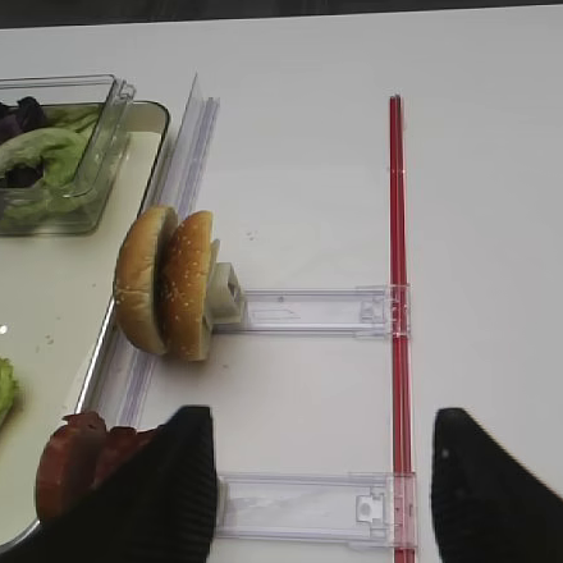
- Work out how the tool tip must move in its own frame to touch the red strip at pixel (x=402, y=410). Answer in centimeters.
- Right by 4.7 cm, down by 13.0 cm, forward by 21.3 cm
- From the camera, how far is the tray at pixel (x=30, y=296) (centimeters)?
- Roughly 43.7 cm
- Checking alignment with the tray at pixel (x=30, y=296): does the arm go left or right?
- Left
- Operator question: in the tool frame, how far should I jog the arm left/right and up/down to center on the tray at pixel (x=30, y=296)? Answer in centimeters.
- Left by 20.3 cm, down by 9.5 cm
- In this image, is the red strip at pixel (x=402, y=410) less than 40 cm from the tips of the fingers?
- Yes
